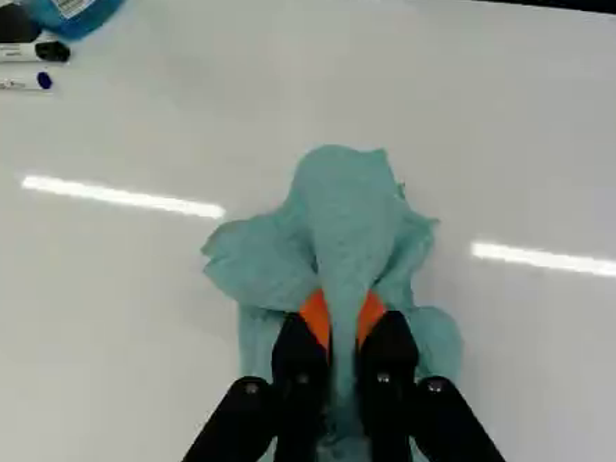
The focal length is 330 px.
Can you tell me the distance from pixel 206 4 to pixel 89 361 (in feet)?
1.230

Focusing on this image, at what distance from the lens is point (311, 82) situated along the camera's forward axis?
333mm

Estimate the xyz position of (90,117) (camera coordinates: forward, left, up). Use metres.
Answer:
(0.340, 0.205, 0.108)

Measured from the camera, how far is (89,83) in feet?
1.172

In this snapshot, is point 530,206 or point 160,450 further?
point 530,206

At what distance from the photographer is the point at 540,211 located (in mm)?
259

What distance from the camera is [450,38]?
1.118ft

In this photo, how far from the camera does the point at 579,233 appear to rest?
24.8 cm

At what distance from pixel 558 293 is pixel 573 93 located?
0.673 ft

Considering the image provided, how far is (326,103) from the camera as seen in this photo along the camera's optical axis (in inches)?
12.67

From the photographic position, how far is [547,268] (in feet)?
0.788

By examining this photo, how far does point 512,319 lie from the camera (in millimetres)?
228

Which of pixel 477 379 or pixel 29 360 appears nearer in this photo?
pixel 477 379

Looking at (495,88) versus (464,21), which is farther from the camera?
(464,21)

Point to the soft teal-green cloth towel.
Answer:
[350,212]

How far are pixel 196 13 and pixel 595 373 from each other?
50.1 centimetres

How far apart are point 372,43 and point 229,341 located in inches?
12.55

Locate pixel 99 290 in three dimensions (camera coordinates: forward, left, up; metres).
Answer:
(0.269, 0.160, -0.047)
